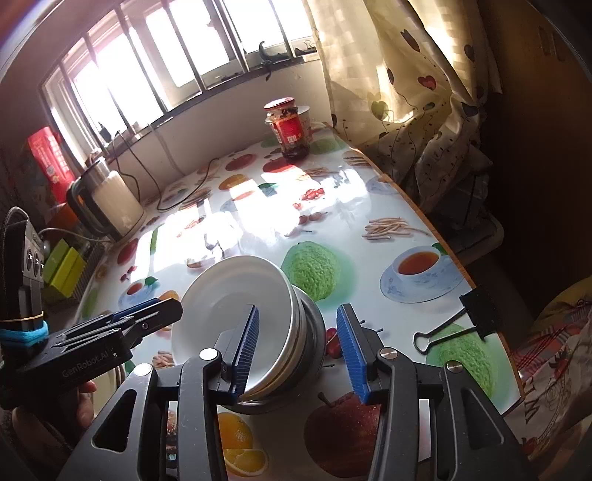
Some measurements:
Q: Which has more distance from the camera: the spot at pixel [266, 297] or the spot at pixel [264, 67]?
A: The spot at pixel [264, 67]
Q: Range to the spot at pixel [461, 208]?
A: Approx. 52.2 cm
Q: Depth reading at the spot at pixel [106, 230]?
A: Approx. 44.5 cm
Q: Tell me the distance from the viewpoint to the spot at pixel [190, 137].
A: Approx. 60.2 cm
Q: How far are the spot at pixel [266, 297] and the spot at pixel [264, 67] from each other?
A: Approx. 66.4 cm
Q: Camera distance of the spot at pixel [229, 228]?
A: Approx. 37.6 cm
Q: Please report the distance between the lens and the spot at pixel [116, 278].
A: Approx. 40.9 cm
